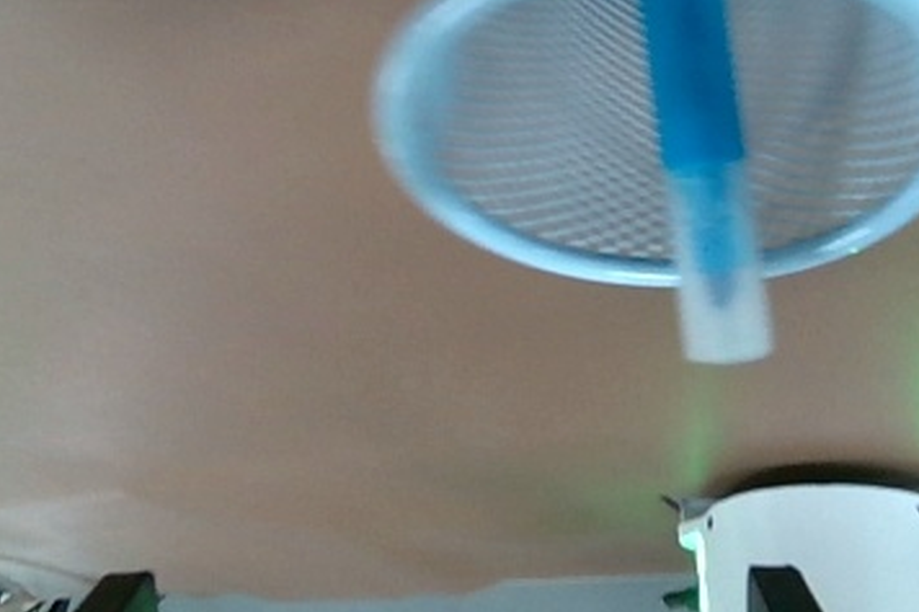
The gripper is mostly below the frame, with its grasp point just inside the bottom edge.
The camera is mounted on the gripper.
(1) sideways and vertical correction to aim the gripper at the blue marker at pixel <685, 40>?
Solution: 4.0 centimetres right, then 9.0 centimetres up
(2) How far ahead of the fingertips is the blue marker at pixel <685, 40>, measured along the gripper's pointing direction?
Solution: 2.2 centimetres
